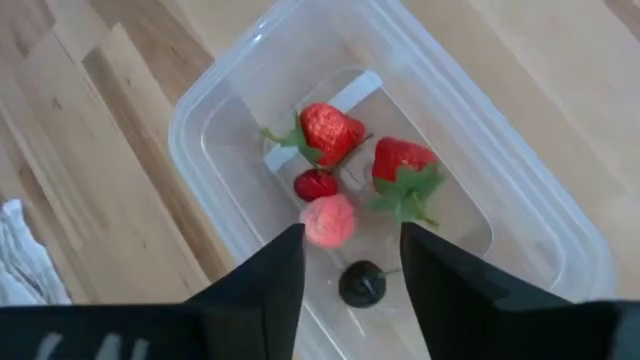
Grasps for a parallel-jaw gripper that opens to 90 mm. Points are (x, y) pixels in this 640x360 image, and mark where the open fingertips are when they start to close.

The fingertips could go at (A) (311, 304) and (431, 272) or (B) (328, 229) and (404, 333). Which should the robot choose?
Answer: A

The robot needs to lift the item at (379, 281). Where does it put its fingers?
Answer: [[313, 304], [422, 253]]

